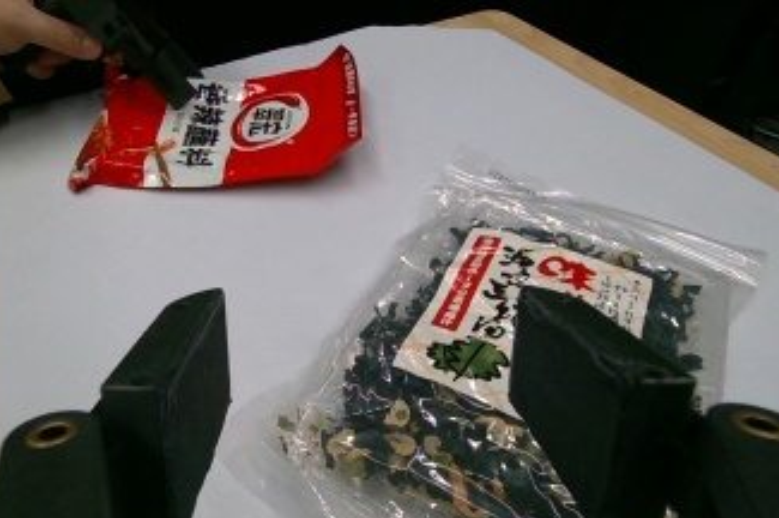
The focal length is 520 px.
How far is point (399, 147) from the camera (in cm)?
40.1
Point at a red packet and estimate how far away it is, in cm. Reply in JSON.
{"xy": [262, 128], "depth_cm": 40.7}
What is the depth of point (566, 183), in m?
0.367
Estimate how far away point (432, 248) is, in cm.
30.7
